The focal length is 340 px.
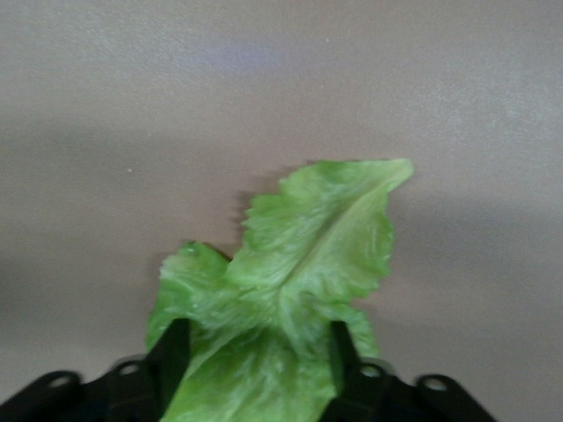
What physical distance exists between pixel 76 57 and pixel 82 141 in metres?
0.034

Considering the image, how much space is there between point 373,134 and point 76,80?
0.422ft

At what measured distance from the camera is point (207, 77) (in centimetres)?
14.3

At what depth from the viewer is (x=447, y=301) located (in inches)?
6.53

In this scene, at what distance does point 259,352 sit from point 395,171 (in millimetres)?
98

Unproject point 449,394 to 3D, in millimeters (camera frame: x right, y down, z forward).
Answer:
(48, 53, 98)

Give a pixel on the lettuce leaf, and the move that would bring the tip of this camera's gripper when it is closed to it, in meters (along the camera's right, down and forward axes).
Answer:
[290, 290], offset (0.014, -0.027, -0.019)

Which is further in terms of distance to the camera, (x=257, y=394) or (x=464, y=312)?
(x=464, y=312)

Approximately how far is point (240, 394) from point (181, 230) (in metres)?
0.075

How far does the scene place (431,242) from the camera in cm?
15.9

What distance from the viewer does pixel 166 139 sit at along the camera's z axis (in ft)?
0.487

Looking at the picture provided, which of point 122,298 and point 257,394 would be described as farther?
point 122,298

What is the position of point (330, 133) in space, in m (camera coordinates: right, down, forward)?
(0.020, -0.034, 0.148)

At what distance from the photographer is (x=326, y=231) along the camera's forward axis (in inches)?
5.68

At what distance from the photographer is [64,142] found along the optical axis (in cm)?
14.9

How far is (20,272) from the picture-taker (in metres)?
0.162

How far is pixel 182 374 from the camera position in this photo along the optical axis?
0.482 feet
